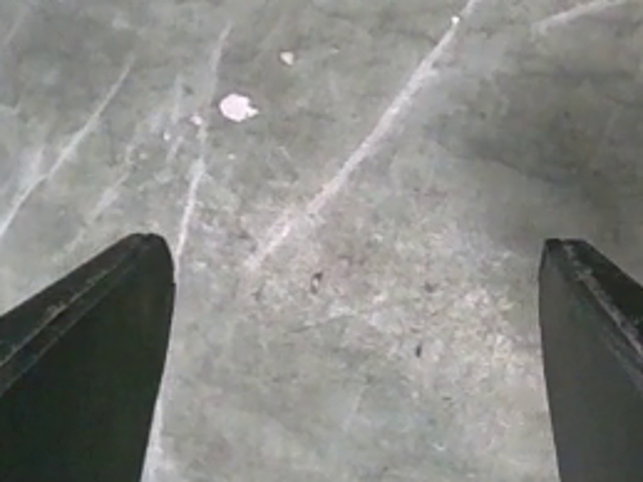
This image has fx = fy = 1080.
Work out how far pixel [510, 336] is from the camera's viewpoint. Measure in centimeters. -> Looks like 19.5 centimeters.
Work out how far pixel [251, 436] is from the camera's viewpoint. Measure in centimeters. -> Looks like 22.6 centimeters.
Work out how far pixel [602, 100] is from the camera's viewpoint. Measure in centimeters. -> Looks like 18.0 centimeters.
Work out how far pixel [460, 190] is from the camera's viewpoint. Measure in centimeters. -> Looks like 19.5 centimeters.
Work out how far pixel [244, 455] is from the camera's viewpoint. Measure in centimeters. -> Looks like 22.8 centimeters.
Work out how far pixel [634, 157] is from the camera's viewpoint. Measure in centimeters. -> Looks like 17.9 centimeters.
